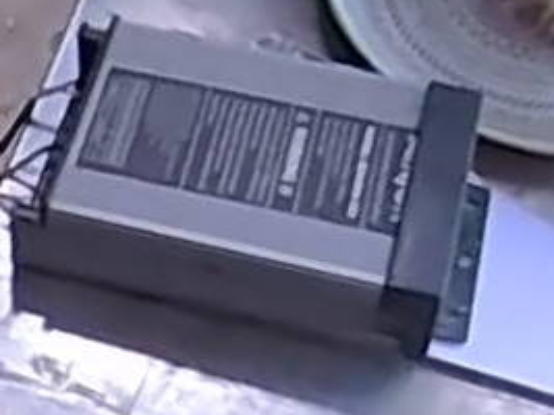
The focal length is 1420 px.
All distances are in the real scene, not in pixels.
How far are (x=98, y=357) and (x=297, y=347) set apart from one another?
0.084 meters

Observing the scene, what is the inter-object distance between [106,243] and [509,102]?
0.212m

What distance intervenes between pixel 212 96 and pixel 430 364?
146 millimetres

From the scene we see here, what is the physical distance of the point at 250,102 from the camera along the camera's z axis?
61.0 centimetres

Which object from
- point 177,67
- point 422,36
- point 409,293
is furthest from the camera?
point 422,36

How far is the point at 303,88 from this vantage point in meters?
0.617

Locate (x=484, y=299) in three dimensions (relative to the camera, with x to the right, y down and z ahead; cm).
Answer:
(8.7, 3.9, 61.2)

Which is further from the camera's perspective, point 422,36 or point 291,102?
point 422,36

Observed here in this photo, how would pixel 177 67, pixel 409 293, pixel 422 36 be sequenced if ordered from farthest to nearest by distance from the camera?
pixel 422 36 > pixel 177 67 > pixel 409 293

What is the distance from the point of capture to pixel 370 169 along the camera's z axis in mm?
599

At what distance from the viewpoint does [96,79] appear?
0.613 meters

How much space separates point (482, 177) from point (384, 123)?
0.292 ft

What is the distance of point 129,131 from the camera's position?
60.9 centimetres

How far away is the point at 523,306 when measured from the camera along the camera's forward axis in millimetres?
617

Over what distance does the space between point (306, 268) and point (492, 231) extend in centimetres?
10.6

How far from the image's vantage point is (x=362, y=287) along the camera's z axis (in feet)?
1.858

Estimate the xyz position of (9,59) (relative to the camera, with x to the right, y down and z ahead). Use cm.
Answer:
(-31.6, -17.6, 166.8)

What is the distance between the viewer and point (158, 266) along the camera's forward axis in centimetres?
59.8

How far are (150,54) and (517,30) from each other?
19.6 centimetres

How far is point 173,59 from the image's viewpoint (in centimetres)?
62.0

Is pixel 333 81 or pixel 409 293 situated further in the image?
pixel 333 81

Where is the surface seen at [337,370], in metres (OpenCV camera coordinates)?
(0.025, 0.068, 0.597)
